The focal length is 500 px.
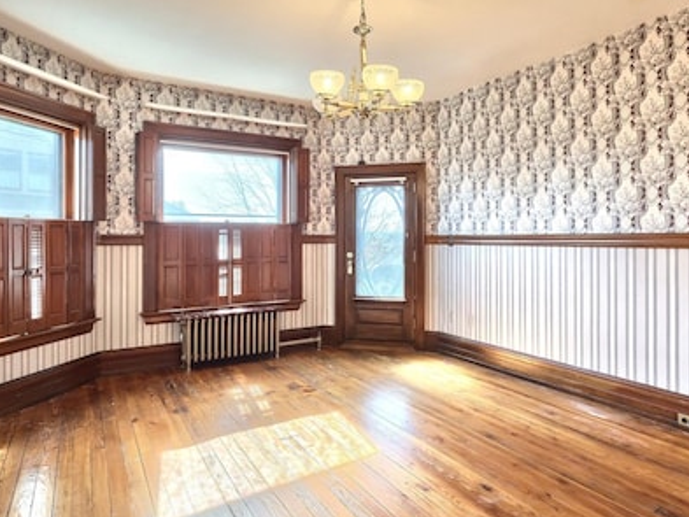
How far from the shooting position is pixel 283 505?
237 cm

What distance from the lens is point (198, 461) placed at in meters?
2.83

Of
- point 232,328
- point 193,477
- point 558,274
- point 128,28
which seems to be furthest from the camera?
point 232,328

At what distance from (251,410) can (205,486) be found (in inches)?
43.5

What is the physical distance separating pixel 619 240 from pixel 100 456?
12.0 feet

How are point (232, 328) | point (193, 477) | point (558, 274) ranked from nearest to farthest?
point (193, 477) → point (558, 274) → point (232, 328)

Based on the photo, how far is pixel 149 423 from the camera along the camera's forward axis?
344 cm

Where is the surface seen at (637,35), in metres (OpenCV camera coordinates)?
(2.07, -1.58, 3.36)

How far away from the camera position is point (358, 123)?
5.51 m

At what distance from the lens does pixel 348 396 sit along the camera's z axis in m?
3.93

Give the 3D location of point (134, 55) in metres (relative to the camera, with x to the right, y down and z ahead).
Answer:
(-1.70, -1.65, 3.98)

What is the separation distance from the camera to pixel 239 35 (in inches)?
141

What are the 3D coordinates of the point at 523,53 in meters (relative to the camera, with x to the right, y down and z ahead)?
(1.47, -1.69, 3.94)

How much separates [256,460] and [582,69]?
364cm

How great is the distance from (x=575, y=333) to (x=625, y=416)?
71 centimetres

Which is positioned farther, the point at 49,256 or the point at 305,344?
the point at 305,344

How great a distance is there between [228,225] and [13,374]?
219 centimetres

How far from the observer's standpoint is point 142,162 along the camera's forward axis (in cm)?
462

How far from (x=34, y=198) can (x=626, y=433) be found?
4.58 m

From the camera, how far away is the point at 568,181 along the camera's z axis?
395 cm

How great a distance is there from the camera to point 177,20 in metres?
3.31

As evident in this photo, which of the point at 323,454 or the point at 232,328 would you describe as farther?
the point at 232,328
